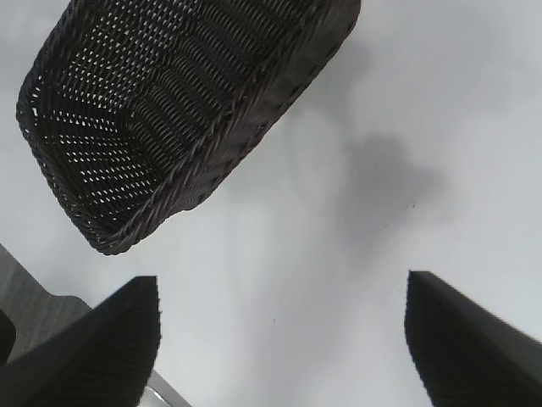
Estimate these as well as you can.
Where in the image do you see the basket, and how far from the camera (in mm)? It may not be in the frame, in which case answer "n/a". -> (x=212, y=144), 280 millimeters
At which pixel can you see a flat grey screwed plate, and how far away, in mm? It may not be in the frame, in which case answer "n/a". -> n/a
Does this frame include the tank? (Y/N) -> N
